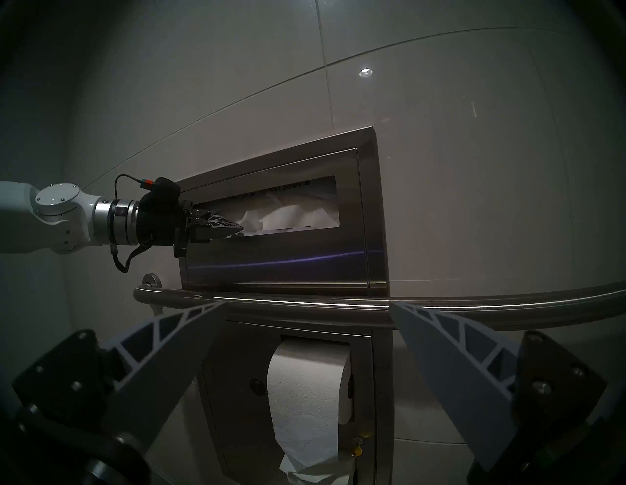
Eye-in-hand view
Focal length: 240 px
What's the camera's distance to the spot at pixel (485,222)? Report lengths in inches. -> Depth: 10.8 in.
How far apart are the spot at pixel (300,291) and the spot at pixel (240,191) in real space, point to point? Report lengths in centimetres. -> 20.9 cm or so.
